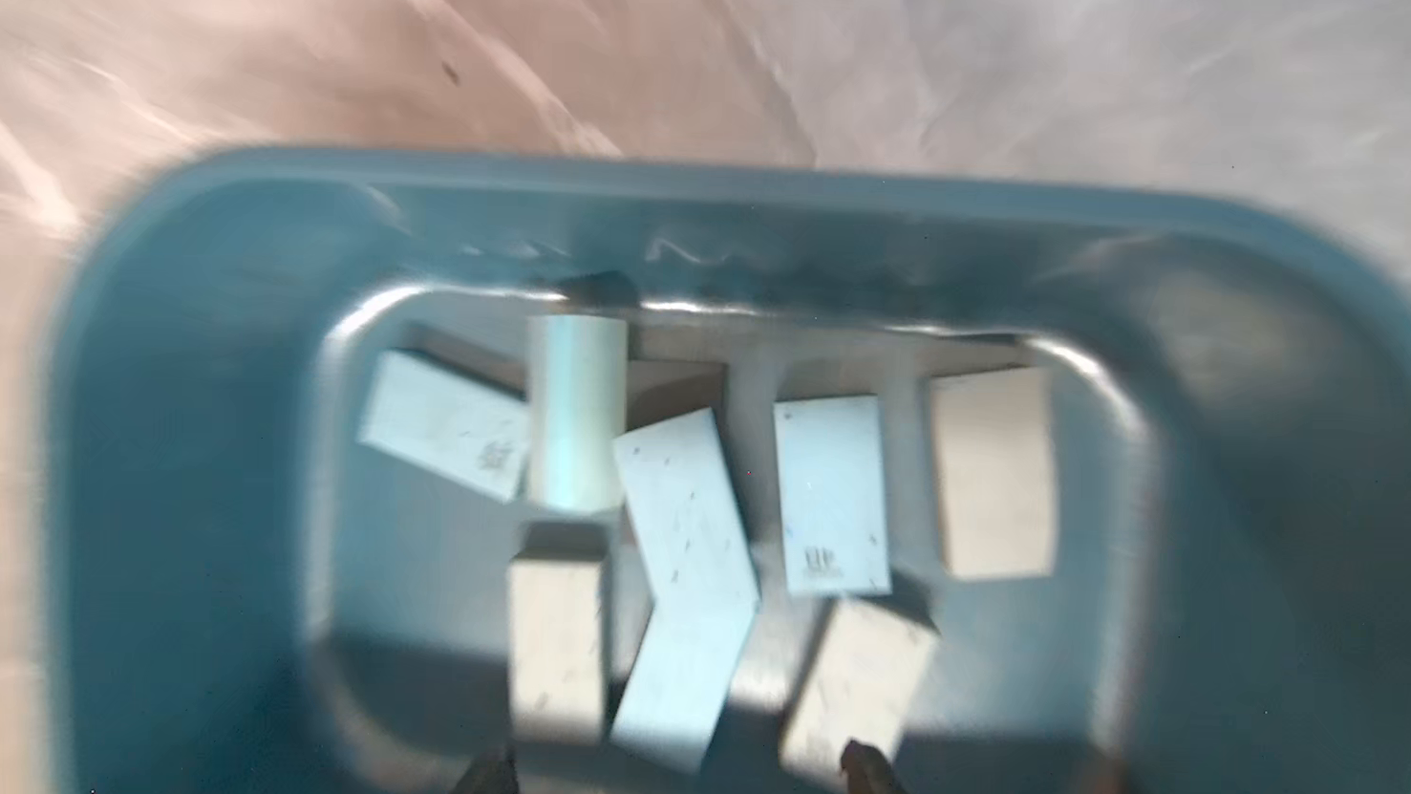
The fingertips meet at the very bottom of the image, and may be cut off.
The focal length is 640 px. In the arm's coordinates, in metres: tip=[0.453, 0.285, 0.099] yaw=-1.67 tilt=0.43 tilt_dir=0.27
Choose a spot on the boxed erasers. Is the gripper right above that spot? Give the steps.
Boxed erasers: pixel (832, 494)
Going straight down, the gripper lands at: (729, 617)
Gap right in the picture ≈ 0.024 m
Gap up in the picture ≈ 0.030 m
Picture right, in the arm's axes = (cos(yaw), sin(yaw)) = (cos(-1.67), sin(-1.67)) = (-0.099, -0.995)
Picture up, in the arm's axes = (-sin(yaw), cos(yaw)) = (0.995, -0.099)
Move = gap right * picture right + gap up * picture up = 0.024 * (-0.099, -0.995) + 0.030 * (0.995, -0.099) = (0.027, -0.027) m
Target = tip + move = (0.453, 0.285) + (0.027, -0.027) = (0.480, 0.258) m
Length of the move = sqrt(0.027^2 + (-0.027)^2) = 0.038 m
Lined up (within 0.02 m)? 0.038 >= 0.02, so no
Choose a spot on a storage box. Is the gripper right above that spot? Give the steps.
Storage box: pixel (181, 504)
Going straight down, the gripper lands at: (729, 617)
Gap right in the picture ≈ -0.125 m
Gap up in the picture ≈ 0.027 m
Picture right, in the arm's axes = (cos(yaw), sin(yaw)) = (cos(-1.67), sin(-1.67)) = (-0.099, -0.995)
Picture up, in the arm's axes = (-sin(yaw), cos(yaw)) = (0.995, -0.099)
Move = gap right * picture right + gap up * picture up = -0.125 * (-0.099, -0.995) + 0.027 * (0.995, -0.099) = (0.039, 0.122) m
Target = tip + move = (0.453, 0.285) + (0.039, 0.122) = (0.492, 0.407) m
Length of the move = sqrt(0.039^2 + 0.122^2) = 0.128 m
Lined up (within 0.02 m)? 0.128 >= 0.02, so no
